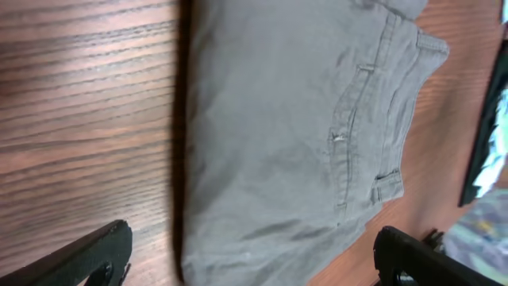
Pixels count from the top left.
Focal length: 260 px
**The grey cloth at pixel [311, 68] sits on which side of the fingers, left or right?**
Right.

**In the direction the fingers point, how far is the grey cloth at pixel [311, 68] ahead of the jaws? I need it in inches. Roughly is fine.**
5 in.

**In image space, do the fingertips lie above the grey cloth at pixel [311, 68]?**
No.

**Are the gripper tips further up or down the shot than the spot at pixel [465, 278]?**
Up.

